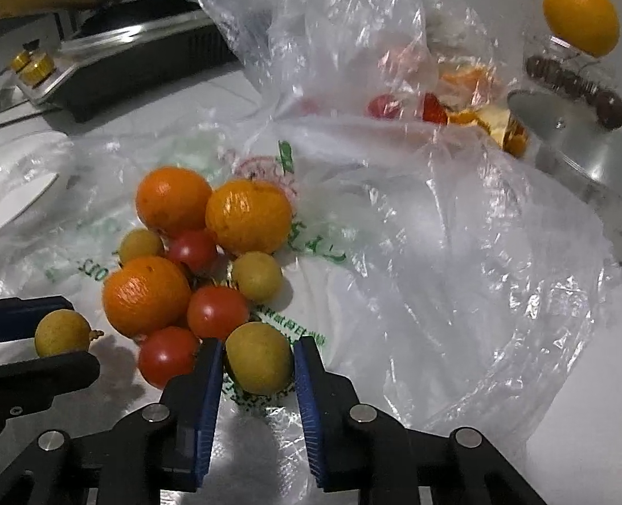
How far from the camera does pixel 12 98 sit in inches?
17.84

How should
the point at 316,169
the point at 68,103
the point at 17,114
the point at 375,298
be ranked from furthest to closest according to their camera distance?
the point at 17,114, the point at 68,103, the point at 316,169, the point at 375,298

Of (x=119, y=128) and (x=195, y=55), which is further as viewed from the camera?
(x=195, y=55)

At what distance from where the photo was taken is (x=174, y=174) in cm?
17.7

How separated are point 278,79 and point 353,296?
233 millimetres

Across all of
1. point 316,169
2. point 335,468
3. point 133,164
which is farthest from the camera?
point 133,164

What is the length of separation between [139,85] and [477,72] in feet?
1.270

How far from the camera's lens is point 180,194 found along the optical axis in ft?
0.563

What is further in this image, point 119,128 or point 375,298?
point 119,128

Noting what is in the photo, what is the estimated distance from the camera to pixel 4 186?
148 mm

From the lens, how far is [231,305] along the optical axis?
0.144 metres

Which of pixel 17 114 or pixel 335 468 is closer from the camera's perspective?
pixel 335 468

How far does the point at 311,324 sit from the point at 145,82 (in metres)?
0.376

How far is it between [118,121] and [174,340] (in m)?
0.305

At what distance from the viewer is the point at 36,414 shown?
113mm

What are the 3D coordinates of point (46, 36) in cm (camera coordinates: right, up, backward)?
(-91.9, 80.9, -81.8)

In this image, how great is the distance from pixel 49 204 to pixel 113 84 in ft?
0.740

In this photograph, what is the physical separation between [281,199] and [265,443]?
0.114 meters

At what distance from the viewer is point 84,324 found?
117 millimetres

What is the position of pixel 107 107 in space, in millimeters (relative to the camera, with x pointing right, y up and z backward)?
(-242, 181, -349)

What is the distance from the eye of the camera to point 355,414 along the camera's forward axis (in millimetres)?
79

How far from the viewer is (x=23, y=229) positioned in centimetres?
16.8

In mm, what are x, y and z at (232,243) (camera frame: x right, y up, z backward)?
(-38, 4, -166)
